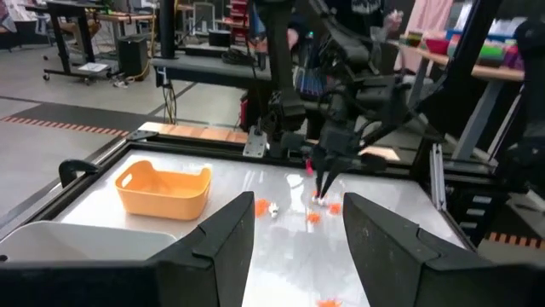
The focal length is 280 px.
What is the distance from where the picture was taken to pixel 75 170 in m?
0.552

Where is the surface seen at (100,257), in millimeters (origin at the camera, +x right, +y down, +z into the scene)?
(-227, 132, 357)

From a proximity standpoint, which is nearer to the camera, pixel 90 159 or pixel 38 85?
pixel 90 159

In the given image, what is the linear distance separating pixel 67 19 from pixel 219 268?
495.2 cm

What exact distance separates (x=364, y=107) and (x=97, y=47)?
17.500 feet

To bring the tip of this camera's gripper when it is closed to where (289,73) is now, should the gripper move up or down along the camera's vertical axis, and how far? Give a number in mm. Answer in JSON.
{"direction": "up", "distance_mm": 203}

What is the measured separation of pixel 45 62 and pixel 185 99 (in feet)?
8.698

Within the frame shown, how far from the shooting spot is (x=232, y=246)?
7.1 centimetres

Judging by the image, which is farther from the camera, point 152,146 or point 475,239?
point 475,239

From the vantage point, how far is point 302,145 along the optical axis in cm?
50.5

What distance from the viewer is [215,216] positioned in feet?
0.270

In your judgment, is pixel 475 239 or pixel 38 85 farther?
pixel 38 85

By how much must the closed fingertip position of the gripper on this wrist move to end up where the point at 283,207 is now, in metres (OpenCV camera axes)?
(0.006, 0.082, 0.434)

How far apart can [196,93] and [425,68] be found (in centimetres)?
280.4

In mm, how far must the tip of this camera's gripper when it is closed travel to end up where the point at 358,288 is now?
352

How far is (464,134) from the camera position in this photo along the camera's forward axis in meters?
2.168

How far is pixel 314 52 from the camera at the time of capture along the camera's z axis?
0.509 meters

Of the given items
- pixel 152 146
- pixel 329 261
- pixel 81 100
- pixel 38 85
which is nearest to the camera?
pixel 329 261

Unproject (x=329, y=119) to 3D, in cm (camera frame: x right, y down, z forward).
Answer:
(9.6, -6.3, 48.2)

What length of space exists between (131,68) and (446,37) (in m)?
3.840

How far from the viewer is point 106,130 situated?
102.36 inches

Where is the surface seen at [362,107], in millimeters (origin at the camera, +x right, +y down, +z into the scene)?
(144, -79, 455)

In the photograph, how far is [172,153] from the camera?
68.1cm

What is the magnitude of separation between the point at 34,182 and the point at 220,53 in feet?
5.569

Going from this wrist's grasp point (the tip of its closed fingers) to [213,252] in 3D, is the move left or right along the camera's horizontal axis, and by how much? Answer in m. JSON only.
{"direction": "left", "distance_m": 0.024}

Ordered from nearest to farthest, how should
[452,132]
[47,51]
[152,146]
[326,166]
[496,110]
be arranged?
[326,166]
[152,146]
[496,110]
[452,132]
[47,51]

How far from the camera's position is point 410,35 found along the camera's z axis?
2781 mm
